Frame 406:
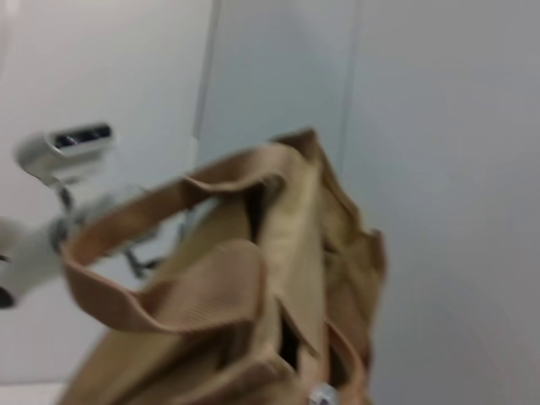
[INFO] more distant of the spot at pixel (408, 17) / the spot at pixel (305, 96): The spot at pixel (305, 96).
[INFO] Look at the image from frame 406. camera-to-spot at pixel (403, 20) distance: 78 centimeters.
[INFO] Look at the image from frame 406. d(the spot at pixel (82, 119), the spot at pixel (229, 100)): 28 centimeters.
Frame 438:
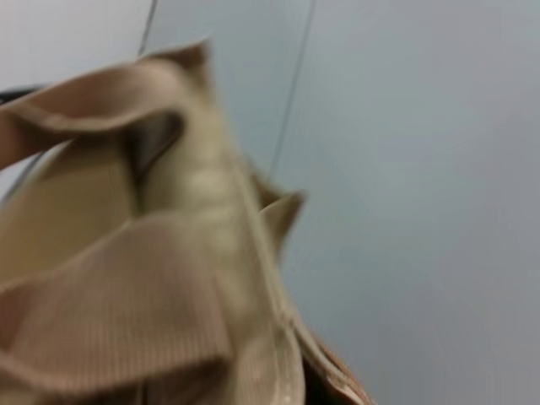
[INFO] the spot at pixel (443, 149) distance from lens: 56 centimeters.
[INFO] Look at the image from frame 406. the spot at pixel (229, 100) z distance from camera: 103 centimeters.
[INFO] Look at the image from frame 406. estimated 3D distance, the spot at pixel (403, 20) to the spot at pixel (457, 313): 44 centimeters.
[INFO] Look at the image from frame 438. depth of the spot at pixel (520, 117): 53 centimeters.
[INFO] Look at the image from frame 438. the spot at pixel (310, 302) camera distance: 62 centimeters.
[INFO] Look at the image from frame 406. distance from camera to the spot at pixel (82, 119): 91 centimeters.
